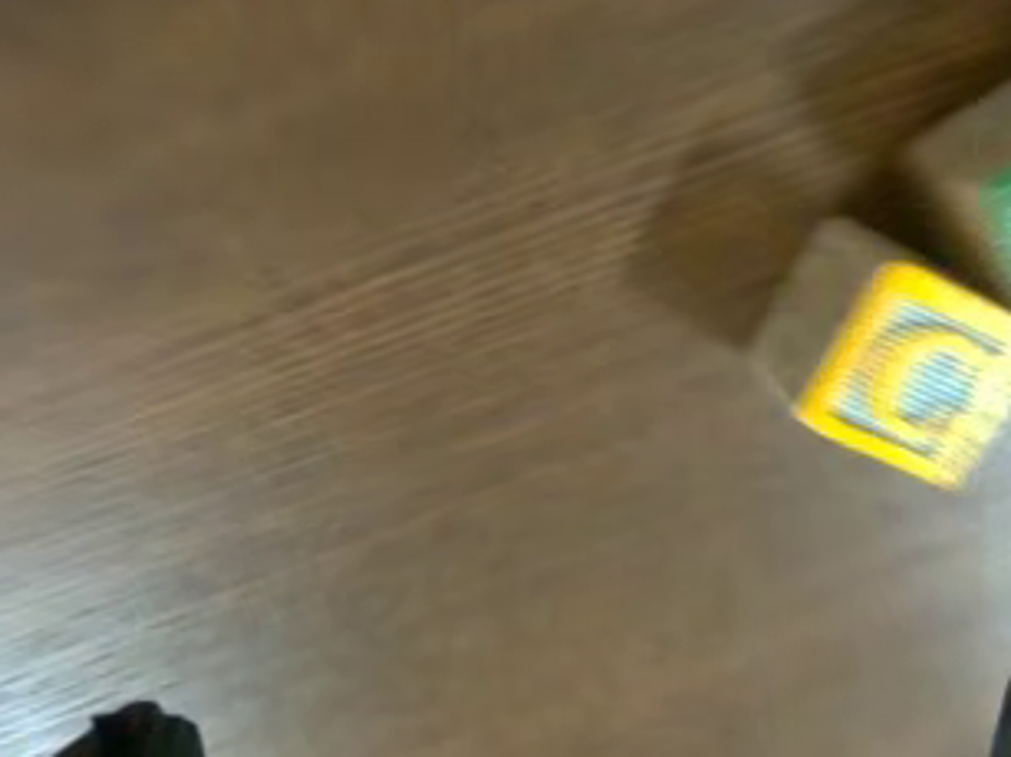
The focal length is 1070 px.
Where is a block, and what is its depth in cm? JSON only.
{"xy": [903, 363], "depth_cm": 17.2}
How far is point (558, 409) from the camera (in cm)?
20.1
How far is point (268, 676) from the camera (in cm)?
21.6
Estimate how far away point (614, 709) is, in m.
0.23
